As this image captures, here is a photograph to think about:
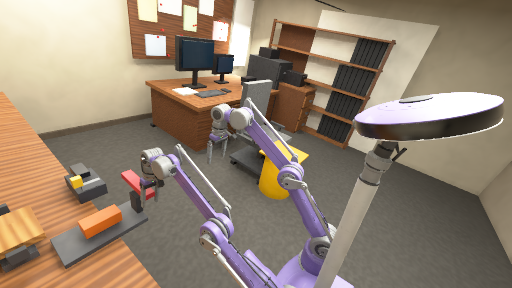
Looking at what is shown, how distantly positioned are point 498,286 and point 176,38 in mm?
4664

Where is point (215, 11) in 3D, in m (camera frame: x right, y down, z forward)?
(-0.776, -2.538, 3.916)

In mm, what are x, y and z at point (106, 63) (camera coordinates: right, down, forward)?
(-2161, -1164, 2956)

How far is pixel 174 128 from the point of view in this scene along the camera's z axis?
3218mm

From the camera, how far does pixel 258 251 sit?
192.9cm

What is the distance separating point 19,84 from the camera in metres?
2.368

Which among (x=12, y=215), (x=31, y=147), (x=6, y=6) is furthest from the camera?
(x=6, y=6)

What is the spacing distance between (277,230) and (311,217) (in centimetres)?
146.2

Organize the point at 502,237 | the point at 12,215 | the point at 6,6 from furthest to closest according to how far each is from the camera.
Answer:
the point at 502,237
the point at 6,6
the point at 12,215

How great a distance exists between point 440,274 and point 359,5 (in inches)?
166.27

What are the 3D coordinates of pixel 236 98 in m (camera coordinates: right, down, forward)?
(-0.314, -0.732, 3.288)

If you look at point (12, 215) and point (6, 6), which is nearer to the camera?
point (12, 215)

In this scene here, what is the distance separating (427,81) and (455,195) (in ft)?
6.559

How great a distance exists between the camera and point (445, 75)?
338.0cm

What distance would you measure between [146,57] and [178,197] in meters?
2.369

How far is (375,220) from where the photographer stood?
2.584m

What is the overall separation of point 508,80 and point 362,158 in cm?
226.8

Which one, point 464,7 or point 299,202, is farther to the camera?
point 464,7

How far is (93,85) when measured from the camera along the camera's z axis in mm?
2943

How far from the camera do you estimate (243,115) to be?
0.798m

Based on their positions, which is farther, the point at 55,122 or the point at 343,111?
the point at 343,111

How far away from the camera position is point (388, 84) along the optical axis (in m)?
3.684

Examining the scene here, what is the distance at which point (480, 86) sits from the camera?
318.9 centimetres
